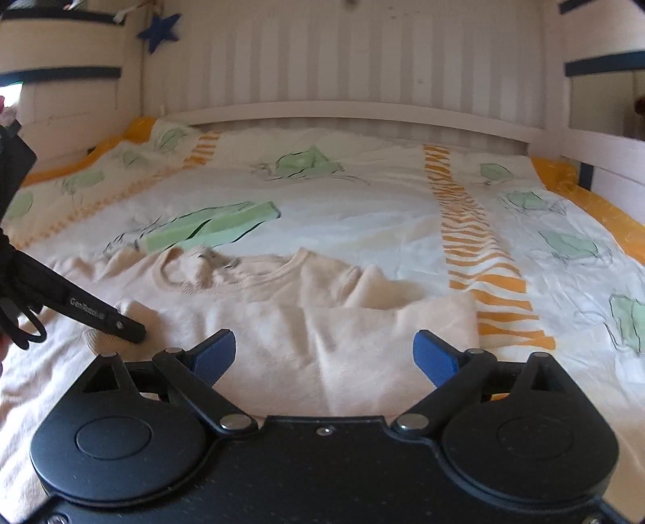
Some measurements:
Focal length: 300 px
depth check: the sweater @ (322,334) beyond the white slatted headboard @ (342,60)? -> no
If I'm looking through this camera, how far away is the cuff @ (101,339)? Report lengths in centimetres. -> 16.9 centimetres
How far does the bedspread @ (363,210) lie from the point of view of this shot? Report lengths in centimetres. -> 50.2 centimetres
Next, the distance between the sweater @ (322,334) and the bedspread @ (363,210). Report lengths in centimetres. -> 33.1 centimetres
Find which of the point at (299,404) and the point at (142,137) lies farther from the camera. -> the point at (142,137)
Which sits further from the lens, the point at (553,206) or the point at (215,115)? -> the point at (215,115)
